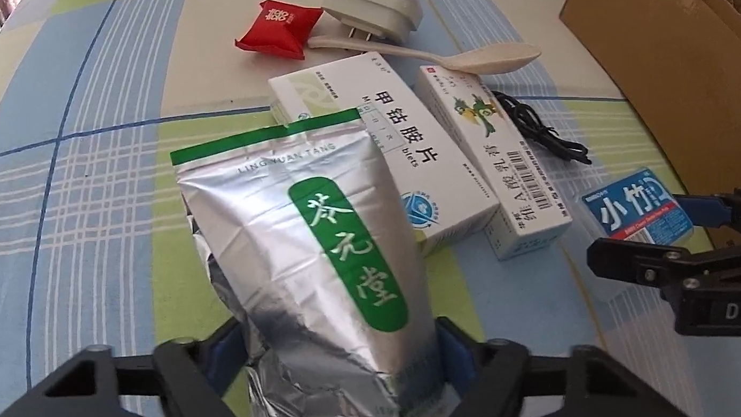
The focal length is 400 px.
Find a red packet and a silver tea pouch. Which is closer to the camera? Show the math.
Red packet: pixel (281, 32), depth ≈ 23.2 cm
Silver tea pouch: pixel (298, 213), depth ≈ 12.8 cm
Comparison: 12.8 < 23.2
Closer: silver tea pouch
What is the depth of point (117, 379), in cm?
7.5
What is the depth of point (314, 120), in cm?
15.4
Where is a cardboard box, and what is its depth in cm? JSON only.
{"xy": [533, 217], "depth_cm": 17.9}
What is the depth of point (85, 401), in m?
0.061
